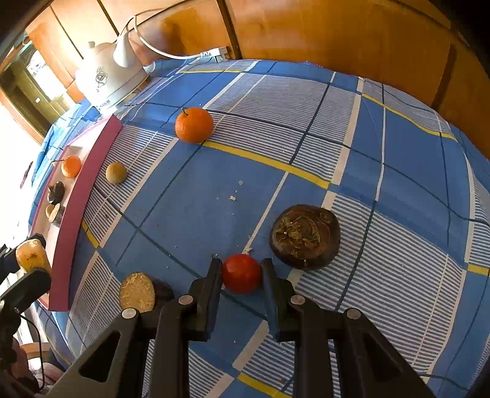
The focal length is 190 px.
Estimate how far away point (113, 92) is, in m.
0.26
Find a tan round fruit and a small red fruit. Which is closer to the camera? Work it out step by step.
Tan round fruit: pixel (115, 173), depth ≈ 17.4 cm
Small red fruit: pixel (241, 273), depth ≈ 10.7 cm
Depths: 10.7 < 17.4
Closer to the camera: small red fruit
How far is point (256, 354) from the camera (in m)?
0.10
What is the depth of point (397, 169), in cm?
12.7
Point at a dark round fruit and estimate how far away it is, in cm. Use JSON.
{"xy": [305, 236], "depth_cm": 10.6}
